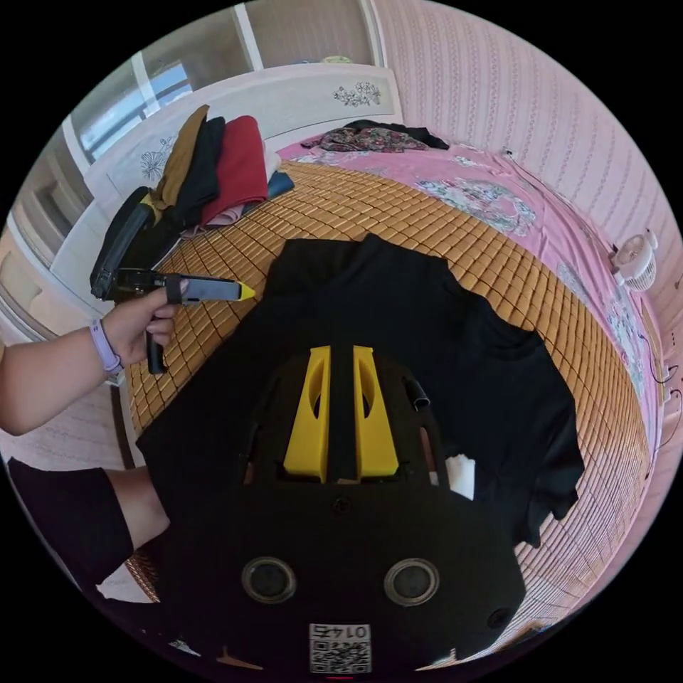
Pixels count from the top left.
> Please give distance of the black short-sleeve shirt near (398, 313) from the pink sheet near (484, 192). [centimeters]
roughly 55 centimeters
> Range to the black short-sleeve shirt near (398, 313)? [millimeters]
Somewhere near 249 millimeters.
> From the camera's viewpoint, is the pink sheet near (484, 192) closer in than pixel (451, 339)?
no
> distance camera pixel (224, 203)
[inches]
13 inches, roughly.
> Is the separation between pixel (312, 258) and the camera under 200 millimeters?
no
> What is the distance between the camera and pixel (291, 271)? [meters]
It's 0.30 meters away.
